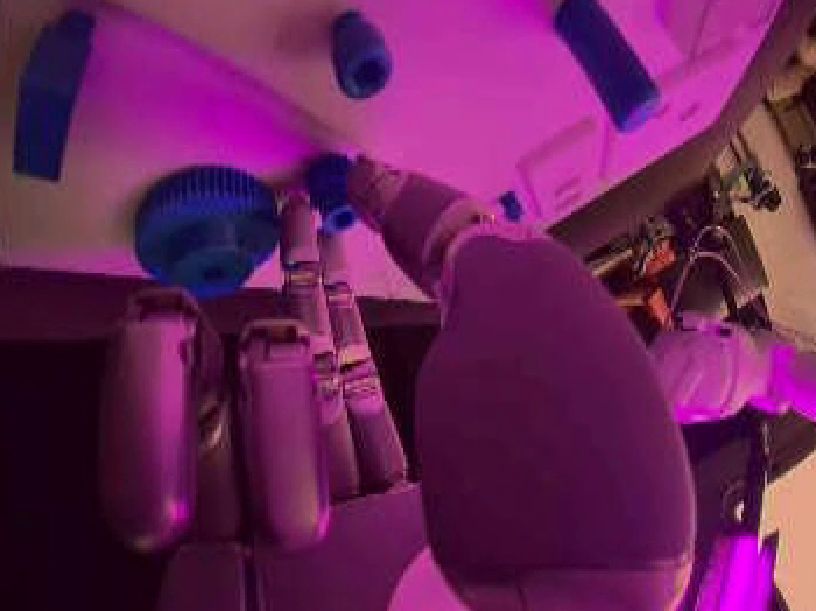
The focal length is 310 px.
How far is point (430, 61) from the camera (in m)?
0.088
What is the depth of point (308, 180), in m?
0.120
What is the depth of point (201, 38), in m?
0.054
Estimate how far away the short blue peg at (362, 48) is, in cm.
6.6
